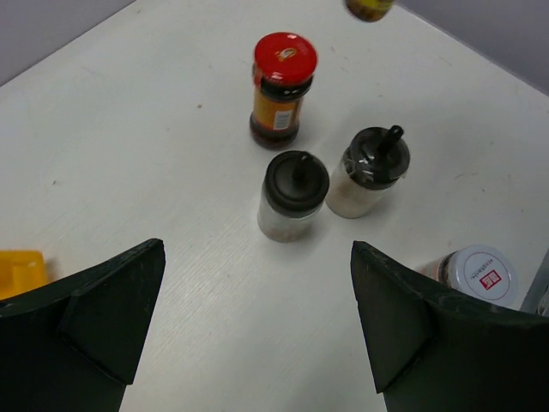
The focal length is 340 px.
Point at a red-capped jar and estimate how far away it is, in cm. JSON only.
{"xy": [285, 57], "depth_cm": 33.7}
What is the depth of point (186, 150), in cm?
44.1
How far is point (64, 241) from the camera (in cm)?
38.5
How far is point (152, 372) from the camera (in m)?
0.34
